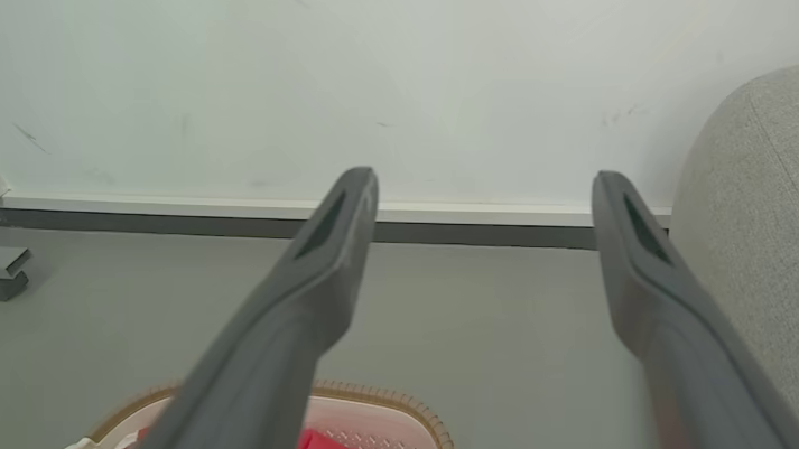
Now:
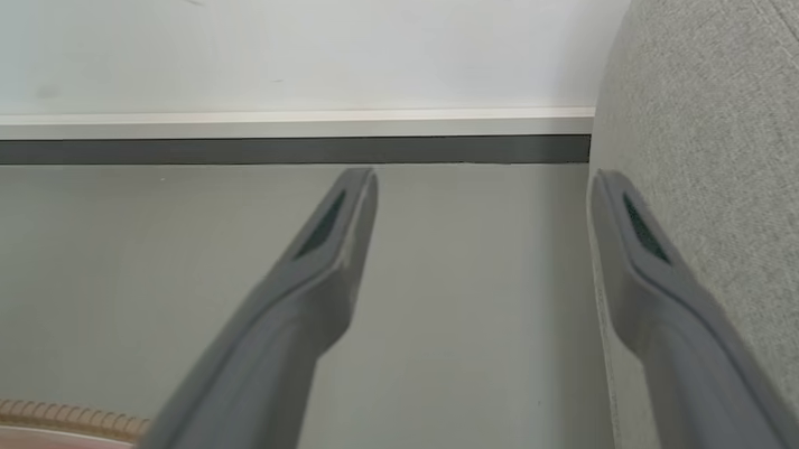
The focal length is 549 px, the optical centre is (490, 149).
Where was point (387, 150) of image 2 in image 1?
[499, 236]
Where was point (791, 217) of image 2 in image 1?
[781, 259]
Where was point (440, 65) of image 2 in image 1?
[550, 172]
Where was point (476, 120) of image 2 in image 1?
[575, 213]
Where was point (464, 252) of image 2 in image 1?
[566, 315]
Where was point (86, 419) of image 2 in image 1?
[359, 389]
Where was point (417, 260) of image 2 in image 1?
[530, 319]
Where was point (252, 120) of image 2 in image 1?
[406, 208]
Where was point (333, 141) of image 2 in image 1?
[462, 226]
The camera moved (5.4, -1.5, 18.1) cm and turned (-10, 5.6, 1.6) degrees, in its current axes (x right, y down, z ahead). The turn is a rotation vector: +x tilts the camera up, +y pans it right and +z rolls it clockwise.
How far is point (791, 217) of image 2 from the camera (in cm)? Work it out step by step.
Match in image 1: (781, 259)
Lens distortion: small
With the camera's turn undone = (781, 259) rotated by (10, -5.6, -1.6) degrees = (712, 152)
Shift in x = 712 - 791 = -79 px
Pixels from centre = 712 - 490 = 222 px
Depth = (focal length × move right - pixels from centre × move ahead) / shift = (549 × 5.4 - 222 × 18.1) / (-79) = (2964.6 - 4018.2) / (-79) = -1053.6 / (-79) = 13.3 cm
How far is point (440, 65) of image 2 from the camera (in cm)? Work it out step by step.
Match in image 1: (550, 172)
Lens distortion: small
With the camera's turn undone = (550, 172) rotated by (10, -5.6, -1.6) degrees = (496, 75)
Shift in x = 496 - 440 = 56 px
Pixels from centre = 496 - 490 = 6 px
Depth = (focal length × move right - pixels from centre × move ahead) / shift = (549 × 5.4 - 6 × 18.1) / 56 = (2964.6 - 108.6) / 56 = 2856 / 56 = 51.0 cm
